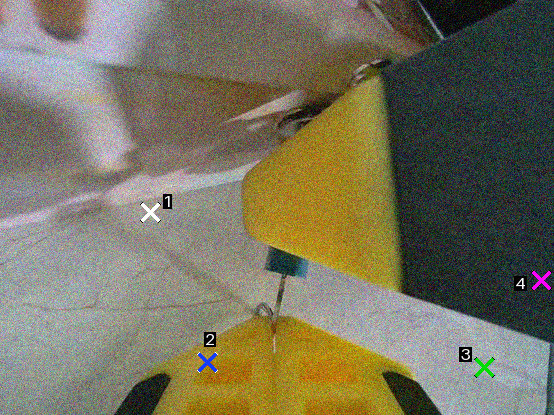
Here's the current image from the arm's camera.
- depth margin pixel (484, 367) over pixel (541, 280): 18.9 centimetres
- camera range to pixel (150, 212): 11.6 centimetres
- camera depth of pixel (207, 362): 7.1 centimetres
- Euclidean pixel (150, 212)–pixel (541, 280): 10.6 centimetres
